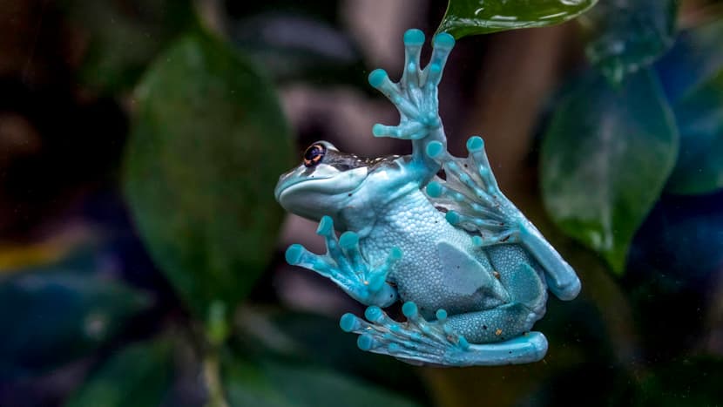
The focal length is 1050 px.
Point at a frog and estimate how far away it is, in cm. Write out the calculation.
Pixel: (426, 235)
Edge pixels: (368, 76), (507, 363)
Size in pixels = √((507 - 368)² + (363 - 76)²) = 319 px
Actual size ≈ 6.3 cm
Distance from the camera = focal length · actual size / size in pixels = 1050 · 6.3 / 319 = 20.7 cm
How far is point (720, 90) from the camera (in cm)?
24.1
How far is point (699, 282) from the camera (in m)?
0.221
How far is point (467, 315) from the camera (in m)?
0.206
